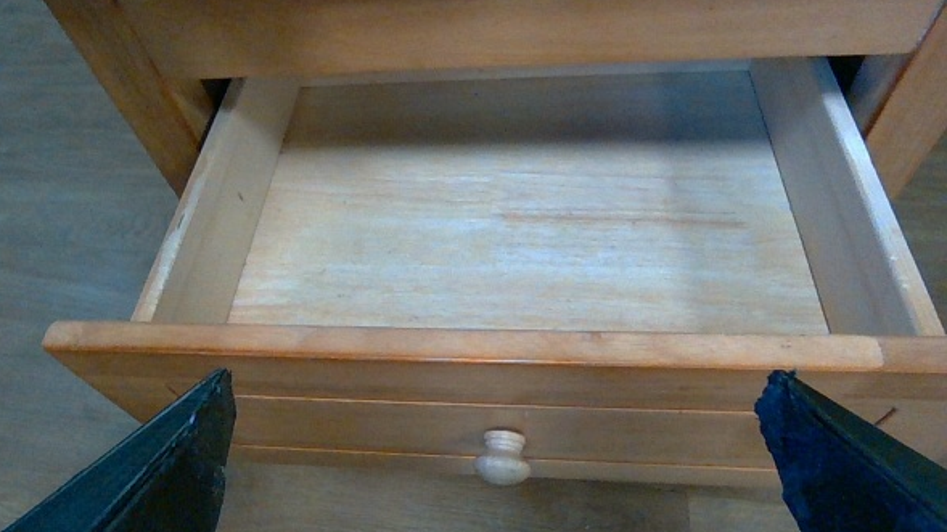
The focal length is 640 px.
### How far away is the drawer at pixel 578,259 from the hand's fingertips? (Unit: m)
0.289

### What is the Euclidean distance from the gripper fingertips to the round wooden knob at pixel 502,466? (Unit: m)
0.185

